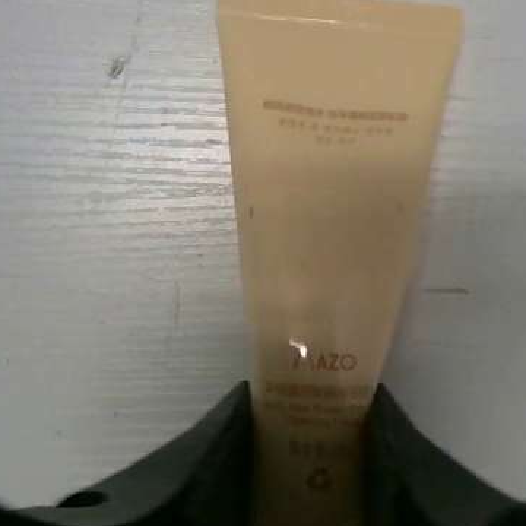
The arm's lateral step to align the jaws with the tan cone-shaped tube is 6 millimeters to the right.
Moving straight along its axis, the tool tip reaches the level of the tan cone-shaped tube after 43 millimeters.
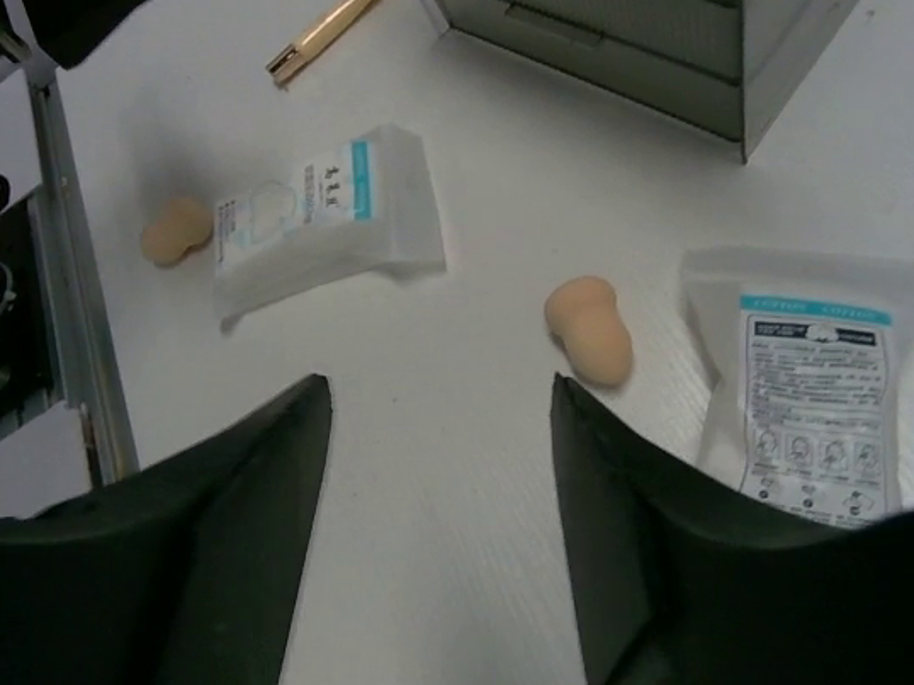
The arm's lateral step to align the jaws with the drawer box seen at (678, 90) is 119 millimeters to the right.
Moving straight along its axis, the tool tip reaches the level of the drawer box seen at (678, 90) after 243 millimeters.
